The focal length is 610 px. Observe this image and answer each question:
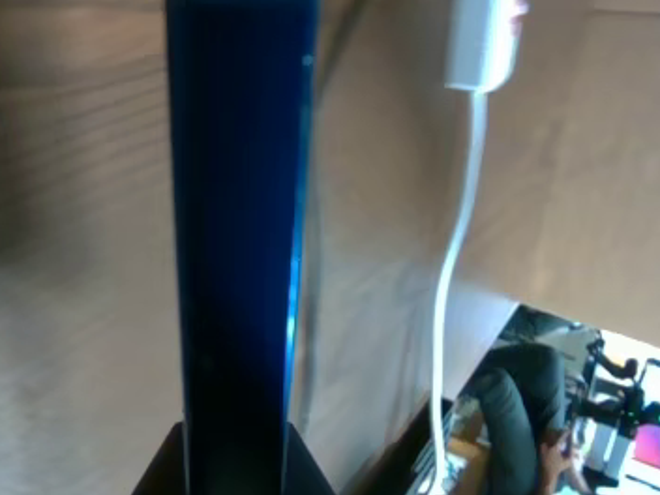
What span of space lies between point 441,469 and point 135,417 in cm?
41.5

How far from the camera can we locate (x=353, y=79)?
30.6 cm

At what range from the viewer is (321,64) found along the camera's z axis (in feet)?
0.909

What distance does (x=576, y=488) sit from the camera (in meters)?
2.049

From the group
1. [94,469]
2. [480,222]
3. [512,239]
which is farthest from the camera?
[512,239]

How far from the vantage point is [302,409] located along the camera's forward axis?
0.362 m

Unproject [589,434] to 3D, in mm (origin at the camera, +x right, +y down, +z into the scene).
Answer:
(864, 631, 2209)

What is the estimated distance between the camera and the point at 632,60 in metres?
0.768

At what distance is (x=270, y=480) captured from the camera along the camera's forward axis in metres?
0.066

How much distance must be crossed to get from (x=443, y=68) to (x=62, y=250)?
0.302 metres

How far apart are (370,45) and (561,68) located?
482 millimetres

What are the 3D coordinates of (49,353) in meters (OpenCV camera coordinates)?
(-0.088, 0.033, 0.181)

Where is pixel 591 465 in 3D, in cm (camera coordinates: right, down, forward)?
(88.7, 75.4, 225.3)

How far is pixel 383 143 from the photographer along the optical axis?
0.358 metres

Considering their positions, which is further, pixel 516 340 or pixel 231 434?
pixel 516 340

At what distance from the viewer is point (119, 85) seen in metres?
0.178

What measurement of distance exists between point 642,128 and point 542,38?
25.5 centimetres

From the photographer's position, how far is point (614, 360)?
7.519ft

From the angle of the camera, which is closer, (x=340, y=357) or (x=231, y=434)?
(x=231, y=434)

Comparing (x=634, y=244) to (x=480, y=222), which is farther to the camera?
(x=634, y=244)

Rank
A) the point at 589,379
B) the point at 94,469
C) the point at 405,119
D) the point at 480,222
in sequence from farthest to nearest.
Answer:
1. the point at 589,379
2. the point at 480,222
3. the point at 405,119
4. the point at 94,469

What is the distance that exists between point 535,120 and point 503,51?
0.282m

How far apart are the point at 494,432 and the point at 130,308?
70.42 inches
